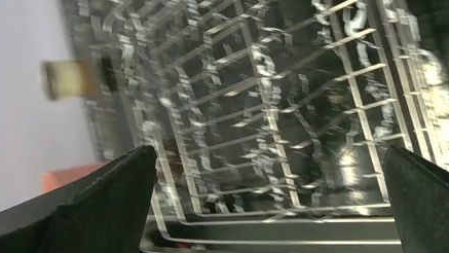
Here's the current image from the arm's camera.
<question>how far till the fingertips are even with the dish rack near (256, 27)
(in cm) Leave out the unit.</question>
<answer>28.0</answer>
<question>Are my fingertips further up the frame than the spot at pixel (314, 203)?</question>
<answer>yes</answer>
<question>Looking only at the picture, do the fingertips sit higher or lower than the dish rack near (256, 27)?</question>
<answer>lower</answer>
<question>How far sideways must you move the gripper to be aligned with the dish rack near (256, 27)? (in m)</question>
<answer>left by 0.016</answer>
